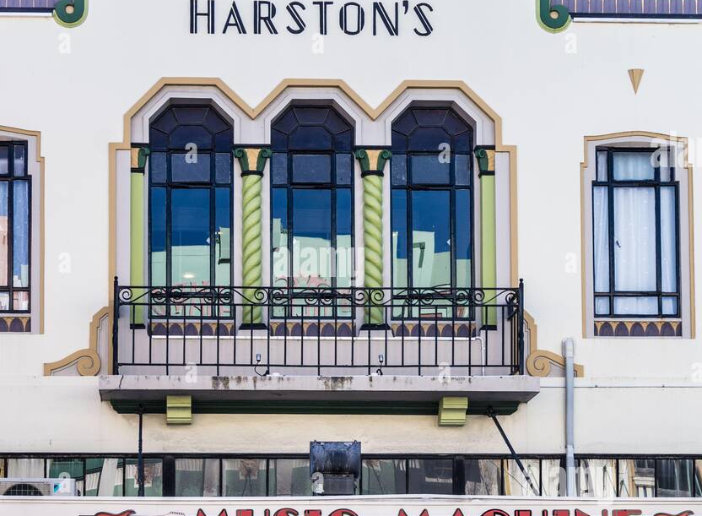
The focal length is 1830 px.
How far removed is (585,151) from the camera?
22.7 meters

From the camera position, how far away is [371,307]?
22297 millimetres

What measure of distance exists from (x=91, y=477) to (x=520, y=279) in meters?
5.68

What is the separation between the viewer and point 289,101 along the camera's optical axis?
22.6m

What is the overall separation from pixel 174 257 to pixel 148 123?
1.67 meters

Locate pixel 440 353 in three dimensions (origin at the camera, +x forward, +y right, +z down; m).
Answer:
(22.27, 1.09, 1.16)

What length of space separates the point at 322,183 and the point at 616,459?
4.93 metres

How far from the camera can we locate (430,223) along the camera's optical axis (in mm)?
22679

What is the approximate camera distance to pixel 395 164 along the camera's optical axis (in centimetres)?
2274

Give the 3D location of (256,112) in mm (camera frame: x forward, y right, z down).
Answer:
(22456, -1163, -1778)

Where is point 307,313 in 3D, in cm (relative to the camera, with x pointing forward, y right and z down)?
(2234, -53, 68)

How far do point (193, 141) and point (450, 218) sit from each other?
10.9ft

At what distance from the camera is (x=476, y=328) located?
882 inches

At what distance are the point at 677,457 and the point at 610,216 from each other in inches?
121

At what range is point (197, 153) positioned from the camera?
22619 mm

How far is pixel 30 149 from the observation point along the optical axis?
73.0 ft

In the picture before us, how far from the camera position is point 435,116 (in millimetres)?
22933

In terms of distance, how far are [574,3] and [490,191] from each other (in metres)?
2.58
